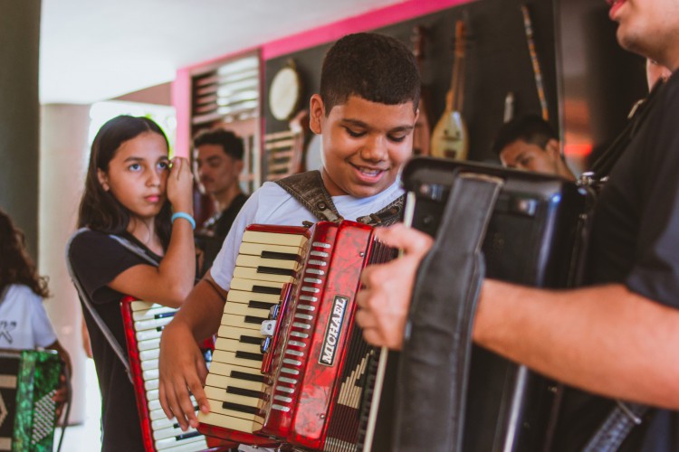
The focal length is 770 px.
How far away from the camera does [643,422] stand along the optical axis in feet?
3.64

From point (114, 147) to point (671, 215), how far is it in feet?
7.33

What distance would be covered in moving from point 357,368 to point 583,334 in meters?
0.66

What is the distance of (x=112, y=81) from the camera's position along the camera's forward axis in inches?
377

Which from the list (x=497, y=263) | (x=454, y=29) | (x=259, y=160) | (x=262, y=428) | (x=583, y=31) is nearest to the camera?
(x=497, y=263)

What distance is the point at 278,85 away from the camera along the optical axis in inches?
289

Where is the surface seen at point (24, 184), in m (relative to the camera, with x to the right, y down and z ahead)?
(-1.71, -0.22, 4.17)

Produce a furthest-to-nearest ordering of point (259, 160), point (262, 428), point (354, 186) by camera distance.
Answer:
point (259, 160) > point (354, 186) > point (262, 428)

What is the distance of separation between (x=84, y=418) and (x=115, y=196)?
15.8ft

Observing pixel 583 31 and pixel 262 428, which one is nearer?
pixel 262 428

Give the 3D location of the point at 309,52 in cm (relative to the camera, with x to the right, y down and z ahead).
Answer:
(-28, -160, 712)

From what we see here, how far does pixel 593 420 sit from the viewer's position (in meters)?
1.15

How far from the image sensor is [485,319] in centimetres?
106

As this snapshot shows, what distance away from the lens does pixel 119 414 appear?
2.50 m

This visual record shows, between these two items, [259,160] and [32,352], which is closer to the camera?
[32,352]

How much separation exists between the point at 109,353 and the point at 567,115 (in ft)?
10.6

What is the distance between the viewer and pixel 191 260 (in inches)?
106

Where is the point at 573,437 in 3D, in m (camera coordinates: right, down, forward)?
(0.35, 0.32, 1.16)

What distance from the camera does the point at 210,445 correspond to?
78.4 inches

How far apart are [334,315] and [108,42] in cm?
683

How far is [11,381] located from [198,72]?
6007mm

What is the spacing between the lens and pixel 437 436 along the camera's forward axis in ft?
3.57

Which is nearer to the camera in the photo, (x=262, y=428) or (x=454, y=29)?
(x=262, y=428)
